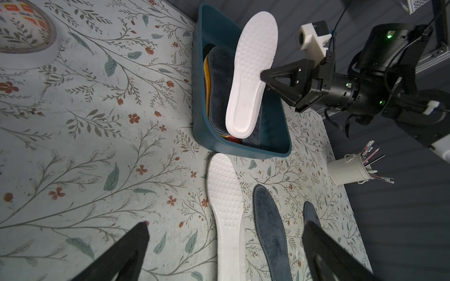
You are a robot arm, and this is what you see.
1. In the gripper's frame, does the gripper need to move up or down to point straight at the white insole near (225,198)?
Down.
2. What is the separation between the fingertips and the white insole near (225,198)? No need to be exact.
0.20 metres.
